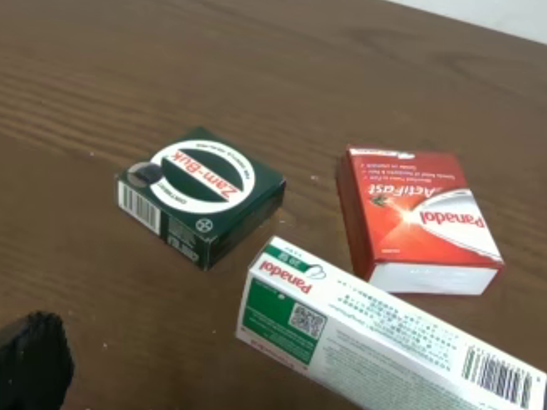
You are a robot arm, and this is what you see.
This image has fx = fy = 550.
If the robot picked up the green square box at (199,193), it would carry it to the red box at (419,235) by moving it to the right in the frame.
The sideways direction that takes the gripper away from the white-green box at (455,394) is left.
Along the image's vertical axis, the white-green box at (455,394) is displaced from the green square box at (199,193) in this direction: down.
